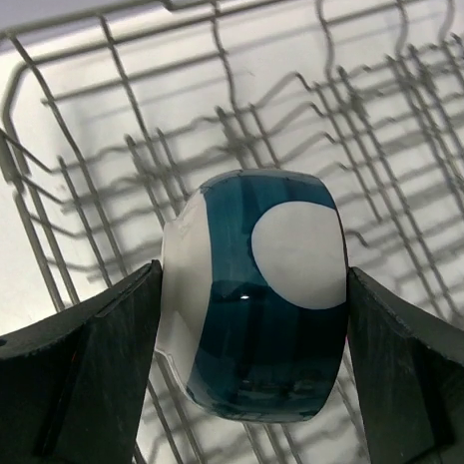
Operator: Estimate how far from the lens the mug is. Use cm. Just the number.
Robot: 11.8
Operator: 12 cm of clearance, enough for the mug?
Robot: Yes
